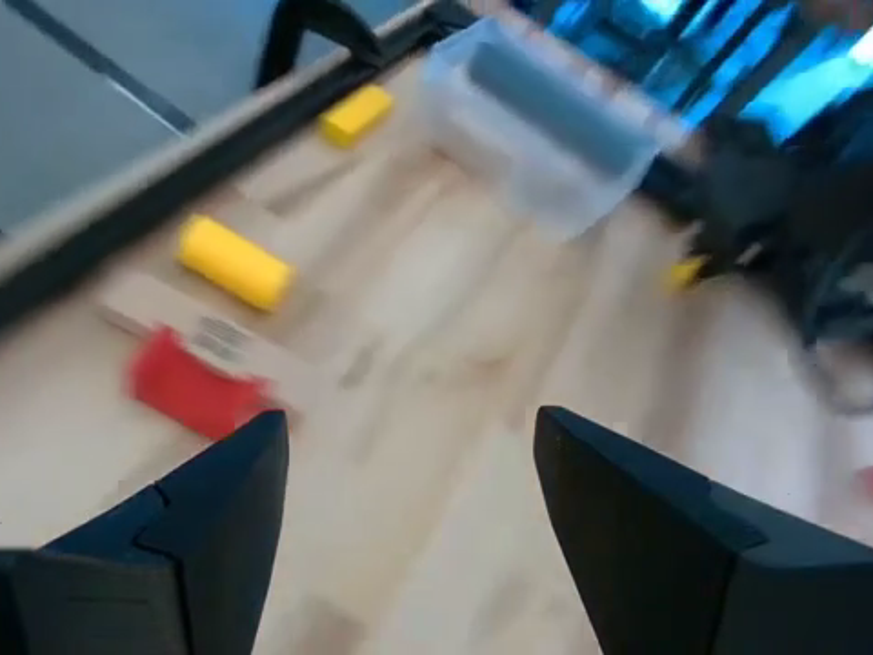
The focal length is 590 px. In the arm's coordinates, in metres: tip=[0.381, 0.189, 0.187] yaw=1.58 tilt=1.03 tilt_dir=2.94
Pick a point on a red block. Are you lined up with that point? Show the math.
Red block: pixel (208, 399)
Going straight down, the gripper lands at: (232, 628)
Offset right in the image ≈ -0.028 m
Offset up in the image ≈ 0.098 m
Image right, in the arm's axes = (cos(yaw), sin(yaw)) = (cos(1.58), sin(1.58)) = (-0.009, 1.000)
Image up, in the arm's axes = (-sin(yaw), cos(yaw)) = (-1.000, -0.009)
Move = offset right * image right + offset up * image up = -0.028 * (-0.009, 1.000) + 0.098 * (-1.000, -0.009) = (-0.098, -0.029) m
Target = tip + move = (0.381, 0.189) + (-0.098, -0.029) = (0.283, 0.160) m
Length of the move = sqrt((-0.098)^2 + (-0.029)^2) = 0.102 m
Lined up (within 0.02 m)? 0.102 >= 0.02, so no
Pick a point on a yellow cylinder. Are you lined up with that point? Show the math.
Yellow cylinder: pixel (219, 255)
Going straight down, the gripper lands at: (232, 628)
Offset right in the image ≈ -0.036 m
Offset up in the image ≈ 0.180 m
Image right, in the arm's axes = (cos(yaw), sin(yaw)) = (cos(1.58), sin(1.58)) = (-0.009, 1.000)
Image up, in the arm's axes = (-sin(yaw), cos(yaw)) = (-1.000, -0.009)
Move = offset right * image right + offset up * image up = -0.036 * (-0.009, 1.000) + 0.180 * (-1.000, -0.009) = (-0.180, -0.038) m
Target = tip + move = (0.381, 0.189) + (-0.180, -0.038) = (0.201, 0.151) m
Length of the move = sqrt((-0.180)^2 + (-0.038)^2) = 0.184 m
Lined up (within 0.02 m)? 0.184 >= 0.02, so no
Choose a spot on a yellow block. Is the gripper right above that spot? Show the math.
Yellow block: pixel (357, 115)
Going straight down, the gripper lands at: (232, 628)
Offset right in the image ≈ 0.044 m
Offset up in the image ≈ 0.358 m
Image right, in the arm's axes = (cos(yaw), sin(yaw)) = (cos(1.58), sin(1.58)) = (-0.009, 1.000)
Image up, in the arm's axes = (-sin(yaw), cos(yaw)) = (-1.000, -0.009)
Move = offset right * image right + offset up * image up = 0.044 * (-0.009, 1.000) + 0.358 * (-1.000, -0.009) = (-0.358, 0.041) m
Target = tip + move = (0.381, 0.189) + (-0.358, 0.041) = (0.023, 0.230) m
Length of the move = sqrt((-0.358)^2 + 0.041^2) = 0.360 m
Lined up (within 0.02 m)? 0.360 >= 0.02, so no
